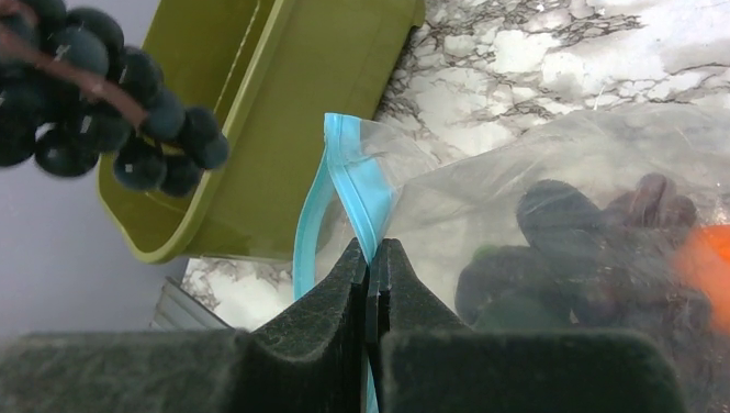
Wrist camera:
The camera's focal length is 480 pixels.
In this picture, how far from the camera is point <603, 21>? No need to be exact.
Approx. 0.35 meters
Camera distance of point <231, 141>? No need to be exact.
Approx. 0.37 meters
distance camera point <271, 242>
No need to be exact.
Approx. 0.45 meters
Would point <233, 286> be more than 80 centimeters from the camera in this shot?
No
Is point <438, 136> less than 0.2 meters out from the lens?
No
